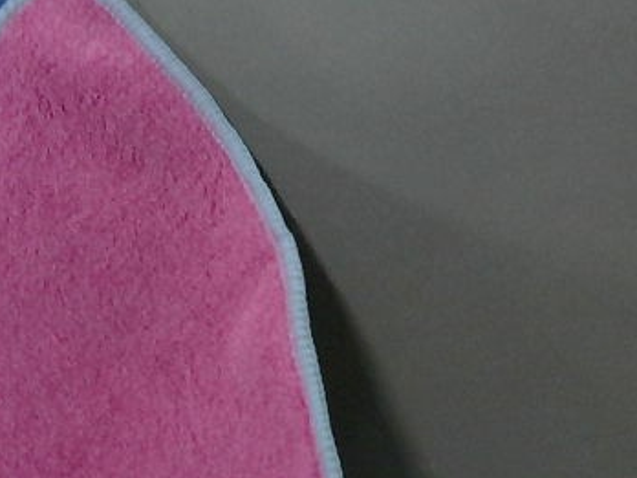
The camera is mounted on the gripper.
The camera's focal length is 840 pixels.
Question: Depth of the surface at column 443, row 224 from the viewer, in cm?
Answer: 23.6

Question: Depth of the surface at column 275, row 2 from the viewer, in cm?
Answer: 24.4

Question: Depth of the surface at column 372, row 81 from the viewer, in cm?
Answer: 23.8

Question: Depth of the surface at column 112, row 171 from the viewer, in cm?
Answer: 25.9

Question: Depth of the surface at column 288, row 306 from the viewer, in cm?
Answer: 24.5

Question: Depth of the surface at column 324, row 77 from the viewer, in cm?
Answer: 24.2

